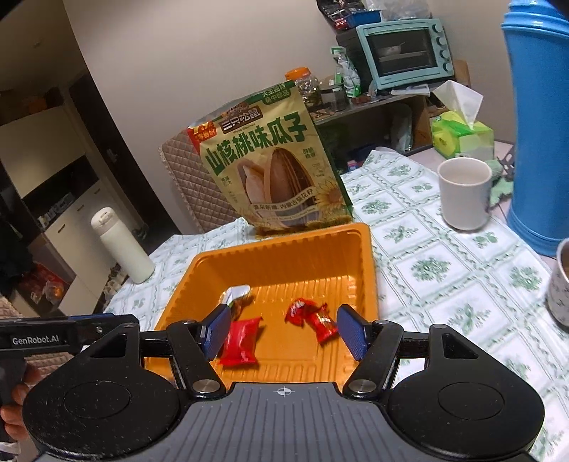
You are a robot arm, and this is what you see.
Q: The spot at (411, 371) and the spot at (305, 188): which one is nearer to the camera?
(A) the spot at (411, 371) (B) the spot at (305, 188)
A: (A)
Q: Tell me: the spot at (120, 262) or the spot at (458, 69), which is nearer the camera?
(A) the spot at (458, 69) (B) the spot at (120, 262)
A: (B)
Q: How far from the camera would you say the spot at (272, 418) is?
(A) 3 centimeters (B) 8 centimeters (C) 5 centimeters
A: (C)
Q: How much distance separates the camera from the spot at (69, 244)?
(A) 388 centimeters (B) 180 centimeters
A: (B)
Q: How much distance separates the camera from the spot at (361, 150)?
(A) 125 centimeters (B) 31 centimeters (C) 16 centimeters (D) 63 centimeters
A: (A)
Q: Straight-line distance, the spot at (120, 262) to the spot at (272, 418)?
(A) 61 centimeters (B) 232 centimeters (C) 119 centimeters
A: (A)
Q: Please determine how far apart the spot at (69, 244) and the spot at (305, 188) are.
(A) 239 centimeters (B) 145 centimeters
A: (A)
